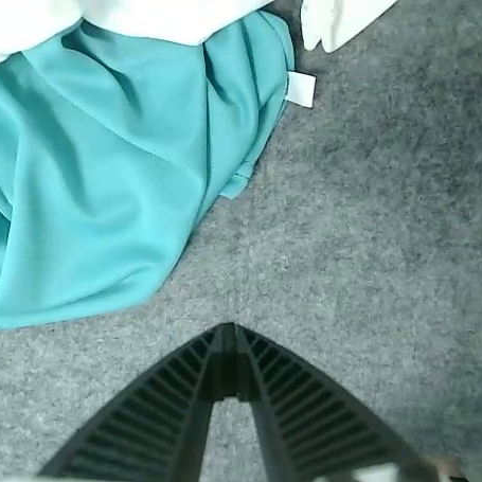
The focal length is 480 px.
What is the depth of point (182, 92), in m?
0.188
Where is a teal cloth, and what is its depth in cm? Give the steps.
Location: (81, 158)
Edge pixels: (103, 30), (116, 309)
Size in pixels = √((116 − 103)² + (309 − 30)²) = 279 px
True size ≈ 12.0 cm
Depth = focal length × true size ÷ size in pixels = 480 × 12.0 ÷ 279 = 20.6 cm
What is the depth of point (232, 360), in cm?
12.3
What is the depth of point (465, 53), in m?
0.197
